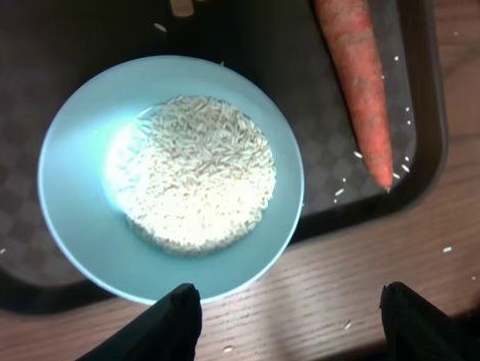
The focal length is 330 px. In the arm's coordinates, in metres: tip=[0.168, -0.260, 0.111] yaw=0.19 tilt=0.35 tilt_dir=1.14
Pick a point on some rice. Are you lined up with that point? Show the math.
Rice: at (195, 196)
Spot straight below the gripper: (250, 210)
Offset right in the image ~ -0.031 m
Offset up in the image ~ 0.010 m
Image right, in the arm's axes = (cos(yaw), sin(yaw)) = (cos(0.19), sin(0.19)) = (0.982, 0.189)
Image up, in the arm's axes = (-sin(yaw), cos(yaw)) = (-0.189, 0.982)
Move = offset right * image right + offset up * image up = -0.031 * (0.982, 0.189) + 0.010 * (-0.189, 0.982) = (-0.032, 0.004) m
Goal = tip + move = (0.168, -0.260) + (-0.032, 0.004) = (0.136, -0.256) m
Length of the move = sqrt((-0.032)**2 + 0.004**2) = 0.032 m
Lined up (within 0.02 m)? 0.032 >= 0.02, so no
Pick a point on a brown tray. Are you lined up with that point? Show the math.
Brown tray: at (253, 35)
Spot straight below the gripper: (250, 210)
Offset right in the image ~ 0.003 m
Offset up in the image ~ 0.102 m
Image right, in the arm's axes = (cos(yaw), sin(yaw)) = (cos(0.19), sin(0.19)) = (0.982, 0.189)
Image up, in the arm's axes = (-sin(yaw), cos(yaw)) = (-0.189, 0.982)
Move = offset right * image right + offset up * image up = 0.003 * (0.982, 0.189) + 0.102 * (-0.189, 0.982) = (-0.016, 0.101) m
Goal = tip + move = (0.168, -0.260) + (-0.016, 0.101) = (0.152, -0.159) m
Length of the move = sqrt((-0.016)**2 + 0.101**2) = 0.102 m
Lined up (within 0.02 m)? 0.102 >= 0.02, so no
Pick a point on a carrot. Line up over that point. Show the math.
Carrot: at (368, 101)
Spot straight below the gripper: (250, 210)
Offset right in the image ~ 0.067 m
Offset up in the image ~ 0.064 m
Image right, in the arm's axes = (cos(yaw), sin(yaw)) = (cos(0.19), sin(0.19)) = (0.982, 0.189)
Image up, in the arm's axes = (-sin(yaw), cos(yaw)) = (-0.189, 0.982)
Move = offset right * image right + offset up * image up = 0.067 * (0.982, 0.189) + 0.064 * (-0.189, 0.982) = (0.054, 0.076) m
Goal = tip + move = (0.168, -0.260) + (0.054, 0.076) = (0.222, -0.184) m
Length of the move = sqrt(0.054**2 + 0.076**2) = 0.093 m
Already lined up (within 0.02 m)? 0.093 >= 0.02, so no
